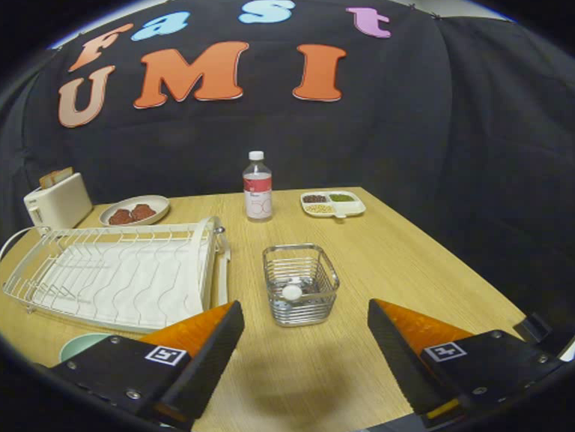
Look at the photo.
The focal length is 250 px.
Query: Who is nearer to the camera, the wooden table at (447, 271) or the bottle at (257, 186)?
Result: Looks like the wooden table.
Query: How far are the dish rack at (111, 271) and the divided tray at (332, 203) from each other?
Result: It comes to 51.9 cm.
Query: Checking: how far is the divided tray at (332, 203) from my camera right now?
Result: Looks like 60.3 cm.
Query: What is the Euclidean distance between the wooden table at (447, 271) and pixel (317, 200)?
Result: Close to 37.2 cm.
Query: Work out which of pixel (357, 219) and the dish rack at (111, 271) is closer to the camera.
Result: That would be the dish rack at (111, 271).
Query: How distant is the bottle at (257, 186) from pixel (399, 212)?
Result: Approximately 62.5 cm.
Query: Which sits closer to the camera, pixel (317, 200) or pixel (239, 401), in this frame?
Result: It's pixel (239, 401).
